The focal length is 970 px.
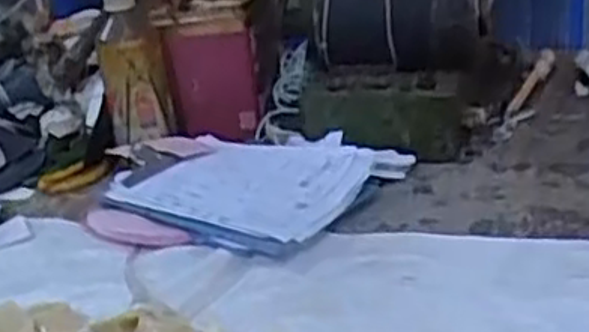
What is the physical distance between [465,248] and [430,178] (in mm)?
127

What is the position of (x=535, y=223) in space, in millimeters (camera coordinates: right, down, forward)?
(194, 46, 802)

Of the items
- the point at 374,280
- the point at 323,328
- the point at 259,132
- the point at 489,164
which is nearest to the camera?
the point at 323,328

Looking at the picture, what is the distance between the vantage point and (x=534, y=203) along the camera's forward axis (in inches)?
32.76

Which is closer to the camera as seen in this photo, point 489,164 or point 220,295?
point 220,295

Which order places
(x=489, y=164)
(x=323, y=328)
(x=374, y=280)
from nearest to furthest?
1. (x=323, y=328)
2. (x=374, y=280)
3. (x=489, y=164)

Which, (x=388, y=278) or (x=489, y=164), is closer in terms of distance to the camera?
(x=388, y=278)

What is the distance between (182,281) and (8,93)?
47.4 cm

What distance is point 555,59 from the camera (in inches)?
41.37

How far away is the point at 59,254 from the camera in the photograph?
81.7cm

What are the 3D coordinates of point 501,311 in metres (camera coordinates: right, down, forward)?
(0.141, 0.100, 0.679)

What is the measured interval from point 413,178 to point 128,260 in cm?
27.0

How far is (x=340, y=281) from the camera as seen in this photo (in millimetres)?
722

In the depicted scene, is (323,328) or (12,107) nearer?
(323,328)

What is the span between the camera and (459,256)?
754mm

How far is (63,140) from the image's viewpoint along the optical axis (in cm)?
101.3

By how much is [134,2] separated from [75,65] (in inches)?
6.86

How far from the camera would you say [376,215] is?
828 millimetres

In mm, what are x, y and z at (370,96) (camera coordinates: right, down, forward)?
(69, -63, 904)

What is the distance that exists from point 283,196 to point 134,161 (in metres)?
0.16

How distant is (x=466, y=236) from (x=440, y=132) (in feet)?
0.53

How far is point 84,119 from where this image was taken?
1.01 meters

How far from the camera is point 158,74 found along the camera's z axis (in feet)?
3.06
